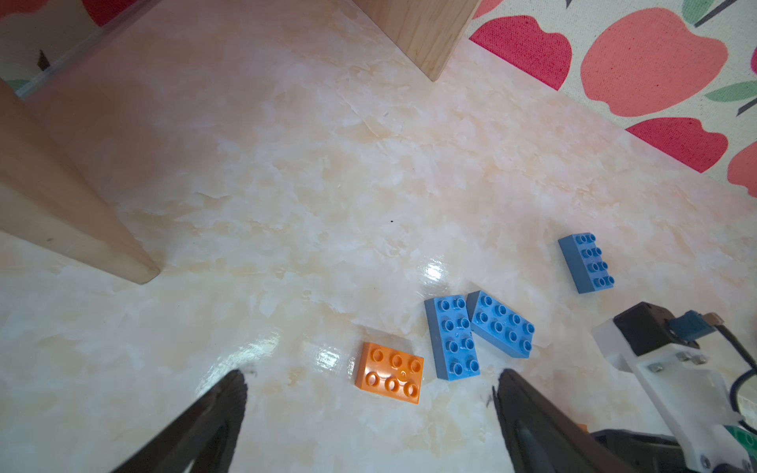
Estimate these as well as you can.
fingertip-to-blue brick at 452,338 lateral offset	6.8 centimetres right
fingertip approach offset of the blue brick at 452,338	10.4 centimetres
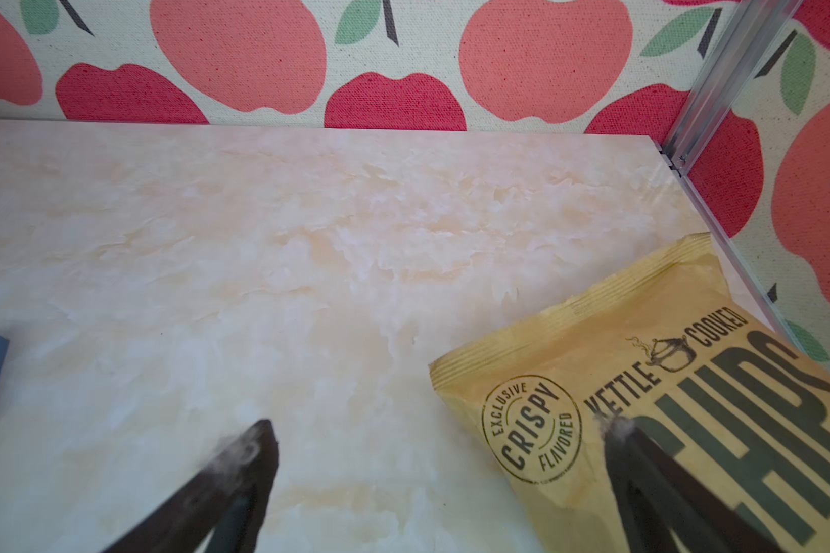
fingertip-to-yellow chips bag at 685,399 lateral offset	12.0 centimetres right
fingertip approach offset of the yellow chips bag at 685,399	5.5 centimetres
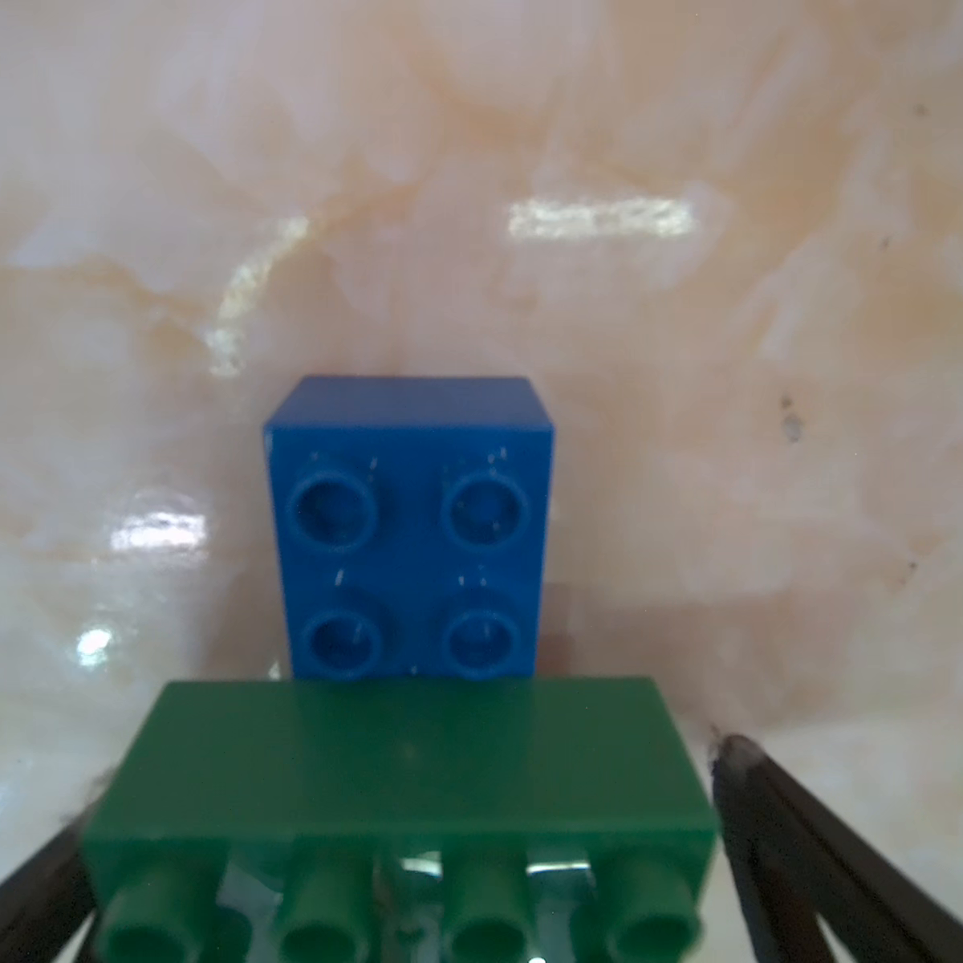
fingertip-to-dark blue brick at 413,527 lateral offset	0.4 centimetres left
